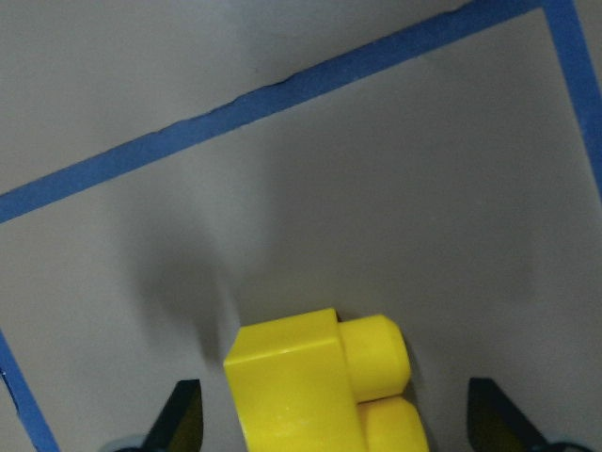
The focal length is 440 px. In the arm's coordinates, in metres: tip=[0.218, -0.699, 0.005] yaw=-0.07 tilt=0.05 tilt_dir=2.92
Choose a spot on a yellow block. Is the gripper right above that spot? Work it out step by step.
Yellow block: pixel (301, 386)
Going straight down, the gripper lands at: (337, 384)
Gap right in the picture ≈ -0.012 m
Gap up in the picture ≈ 0.010 m
Picture right, in the arm's axes = (cos(yaw), sin(yaw)) = (cos(-0.07), sin(-0.07)) = (0.998, -0.070)
Picture up, in the arm's axes = (-sin(yaw), cos(yaw)) = (0.070, 0.998)
Move = gap right * picture right + gap up * picture up = -0.012 * (0.998, -0.070) + 0.010 * (0.070, 0.998) = (-0.011, 0.011) m
Goal = tip + move = (0.218, -0.699) + (-0.011, 0.011) = (0.207, -0.688) m
Distance to move = sqrt((-0.011)^2 + 0.011^2) = 0.016 m
Lined up (within 0.02 m)? 0.016 < 0.02, so yes
